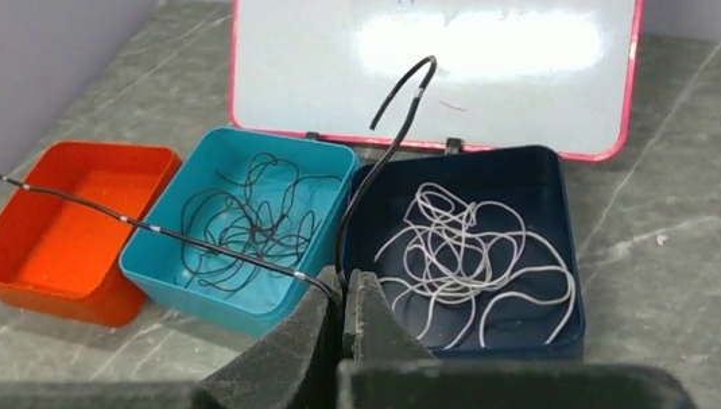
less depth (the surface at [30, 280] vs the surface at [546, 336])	the surface at [546, 336]
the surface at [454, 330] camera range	475 millimetres
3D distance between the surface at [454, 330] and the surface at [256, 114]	330 millimetres
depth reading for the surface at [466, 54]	539 millimetres
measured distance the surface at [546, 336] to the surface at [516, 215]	116 millimetres
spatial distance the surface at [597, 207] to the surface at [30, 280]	591 millimetres
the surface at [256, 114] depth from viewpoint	652 millimetres
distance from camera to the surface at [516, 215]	519 millimetres
